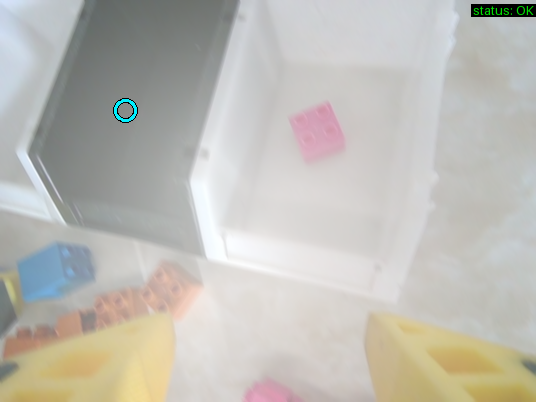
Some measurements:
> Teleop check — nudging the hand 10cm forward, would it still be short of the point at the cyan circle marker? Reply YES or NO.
YES
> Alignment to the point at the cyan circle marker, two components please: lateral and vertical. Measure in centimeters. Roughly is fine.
left 12cm, up 2cm
